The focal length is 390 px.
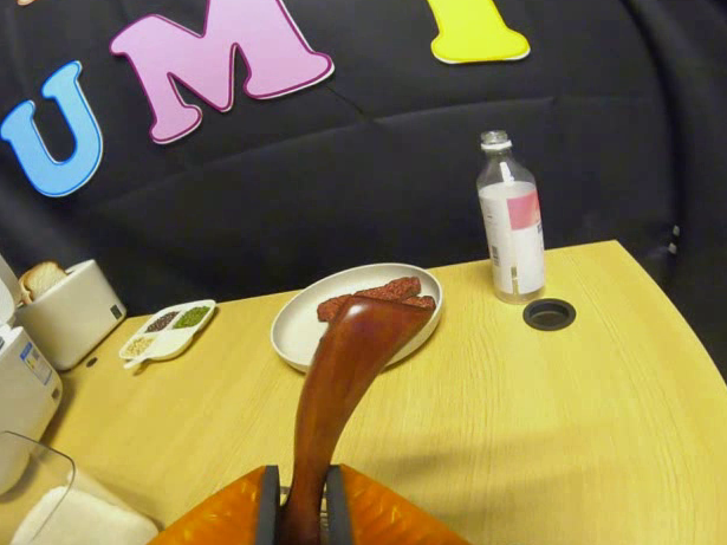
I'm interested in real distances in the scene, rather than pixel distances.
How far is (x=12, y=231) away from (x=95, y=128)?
392 millimetres

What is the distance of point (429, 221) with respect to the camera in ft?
2.032

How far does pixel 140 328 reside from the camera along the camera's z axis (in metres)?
0.632

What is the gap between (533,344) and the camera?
325 mm

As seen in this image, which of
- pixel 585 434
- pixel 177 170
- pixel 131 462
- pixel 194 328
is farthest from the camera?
pixel 177 170

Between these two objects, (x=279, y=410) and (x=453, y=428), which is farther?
(x=279, y=410)

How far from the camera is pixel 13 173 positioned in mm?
583

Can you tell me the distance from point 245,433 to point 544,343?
0.969ft

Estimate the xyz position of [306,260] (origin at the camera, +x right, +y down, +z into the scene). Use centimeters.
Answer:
(-10.1, -2.5, 68.0)

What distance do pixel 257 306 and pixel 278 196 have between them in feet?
0.710

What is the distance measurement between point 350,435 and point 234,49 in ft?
2.102

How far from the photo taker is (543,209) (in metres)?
0.581

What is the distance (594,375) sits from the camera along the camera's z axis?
0.261 meters

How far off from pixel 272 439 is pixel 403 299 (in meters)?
0.228

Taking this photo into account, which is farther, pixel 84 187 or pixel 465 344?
pixel 84 187

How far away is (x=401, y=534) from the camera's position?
8.0 centimetres

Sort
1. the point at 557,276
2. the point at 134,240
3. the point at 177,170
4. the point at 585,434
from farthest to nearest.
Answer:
the point at 134,240
the point at 177,170
the point at 557,276
the point at 585,434

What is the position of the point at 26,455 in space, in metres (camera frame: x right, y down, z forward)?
(-0.375, 0.234, 0.253)

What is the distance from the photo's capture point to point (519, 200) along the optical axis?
0.337 meters

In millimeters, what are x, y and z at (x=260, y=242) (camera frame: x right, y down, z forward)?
(-185, -63, 675)

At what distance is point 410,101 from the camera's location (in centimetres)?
52.5

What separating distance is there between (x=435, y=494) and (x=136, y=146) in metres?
0.756

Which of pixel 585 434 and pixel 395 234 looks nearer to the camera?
pixel 585 434
